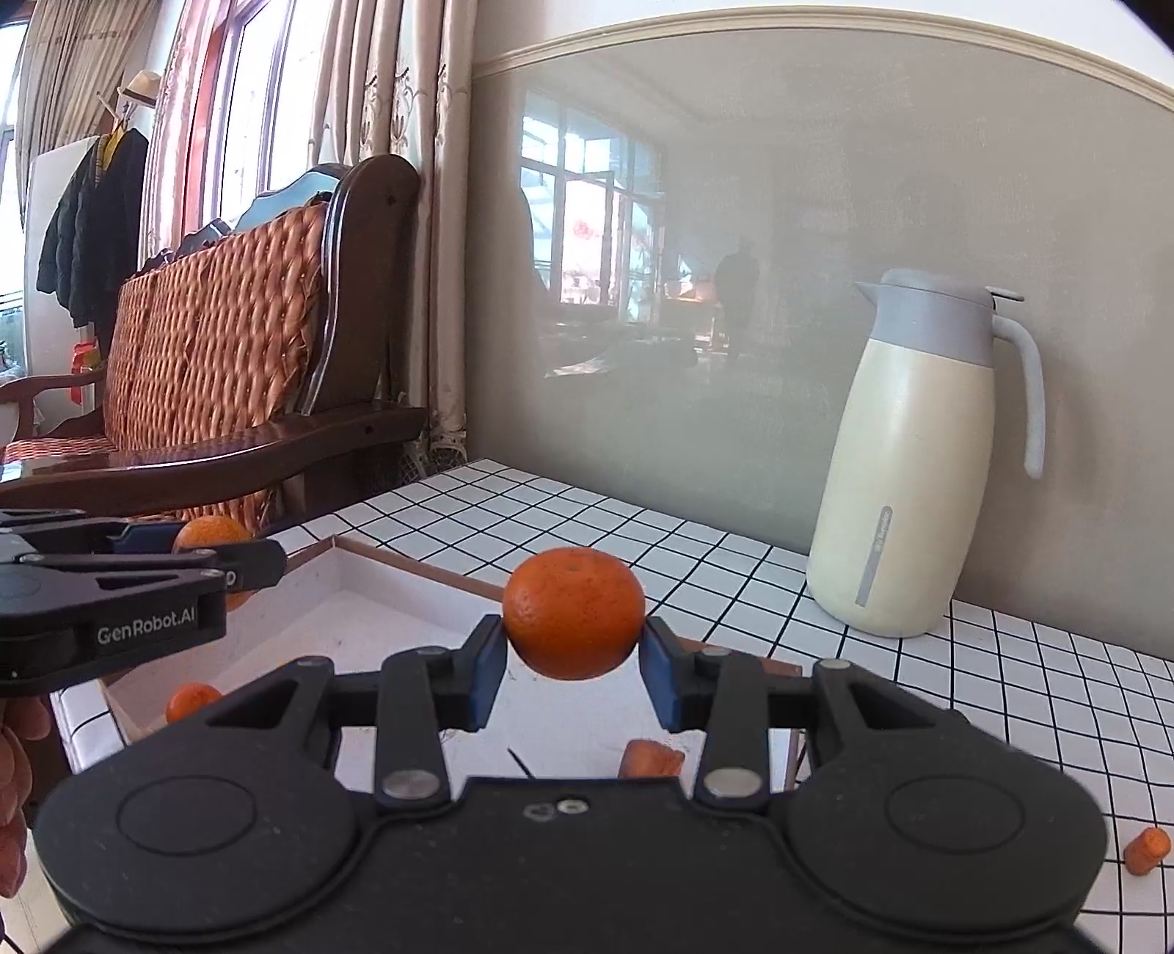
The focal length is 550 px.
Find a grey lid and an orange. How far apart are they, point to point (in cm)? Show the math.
Grey lid: pixel (919, 279), depth ~ 30.2 cm
Orange: pixel (572, 604), depth ~ 13.4 cm
Difference across the image ~ 29.7 cm
Depth difference = 30.2 - 13.4 = 16.8 cm
Distance = sqrt(difference across the image**2 + depth difference**2) = sqrt(29.7**2 + 16.8**2) = 34.1 cm
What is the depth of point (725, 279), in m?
0.512
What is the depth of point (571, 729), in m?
0.285
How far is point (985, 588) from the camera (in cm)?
42.7
